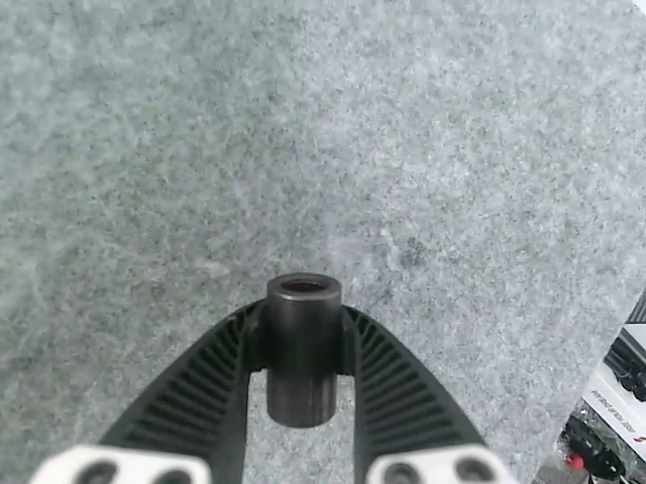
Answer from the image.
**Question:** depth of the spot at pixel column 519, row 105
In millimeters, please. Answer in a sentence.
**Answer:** The camera sees the spot at pixel column 519, row 105 at a depth of 215 millimeters.

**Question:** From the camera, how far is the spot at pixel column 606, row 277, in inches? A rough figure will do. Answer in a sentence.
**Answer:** The spot at pixel column 606, row 277 sits 9 inches from the camera.

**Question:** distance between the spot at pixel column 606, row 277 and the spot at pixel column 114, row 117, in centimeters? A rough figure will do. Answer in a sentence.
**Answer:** Going straight from the spot at pixel column 606, row 277 to the spot at pixel column 114, row 117 covers 22 centimeters.

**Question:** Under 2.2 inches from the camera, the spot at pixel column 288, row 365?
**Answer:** no

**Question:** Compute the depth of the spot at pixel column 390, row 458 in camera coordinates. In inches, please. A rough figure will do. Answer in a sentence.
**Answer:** Relative to the camera, the spot at pixel column 390, row 458 sits at a depth of 3 inches.

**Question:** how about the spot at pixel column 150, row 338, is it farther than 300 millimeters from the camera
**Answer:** no

